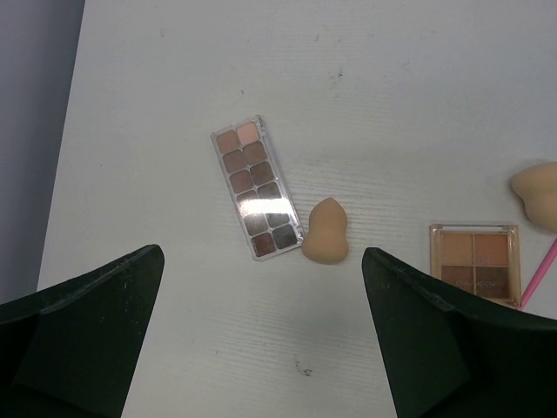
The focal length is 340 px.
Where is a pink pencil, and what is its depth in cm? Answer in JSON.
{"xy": [540, 277], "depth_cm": 27.4}
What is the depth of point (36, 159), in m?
0.370
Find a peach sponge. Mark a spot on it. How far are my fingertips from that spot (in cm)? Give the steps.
Where the fingertips would meet: pixel (262, 253), depth ≈ 14.9 cm
Peach sponge: pixel (325, 232), depth ≈ 27.7 cm
Forward = object depth - fingertip depth = 27.7 - 14.9 = 12.8 cm
Right of the fingertips ≈ 4.6 cm
Down from the fingertips ≈ -0.3 cm
Straight-line distance = √(forward² + right² + down²) = √(12.8² + 4.6² + (-0.3)²) = 13.6 cm
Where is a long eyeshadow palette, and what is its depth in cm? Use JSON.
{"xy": [258, 188], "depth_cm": 31.6}
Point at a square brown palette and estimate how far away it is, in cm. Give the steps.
Location: (474, 263)
Opposite edges: (430, 264), (520, 266)
Apparent span = √((520 - 430)² + (266 - 264)²) = 90 px
True span ≈ 7.0 cm
Depth = focal length · true span / apparent span = 340 · 7.0 / 90 = 26.4 cm
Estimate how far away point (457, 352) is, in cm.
7.4
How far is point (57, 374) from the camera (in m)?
0.079
